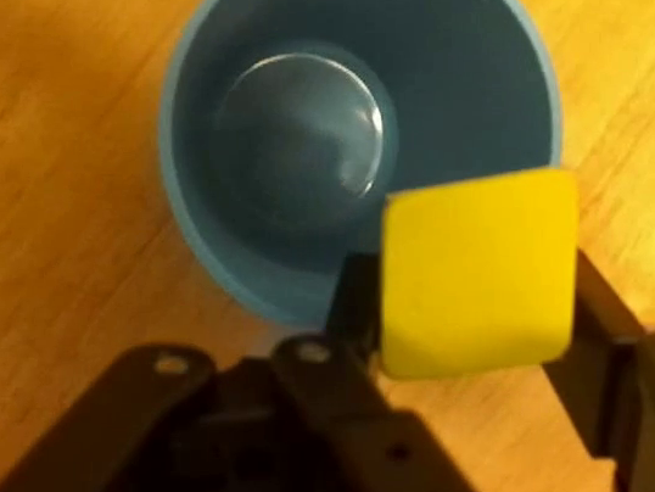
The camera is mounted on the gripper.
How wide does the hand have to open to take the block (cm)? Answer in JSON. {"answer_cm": 3.0}
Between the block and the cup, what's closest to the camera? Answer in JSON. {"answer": "block"}
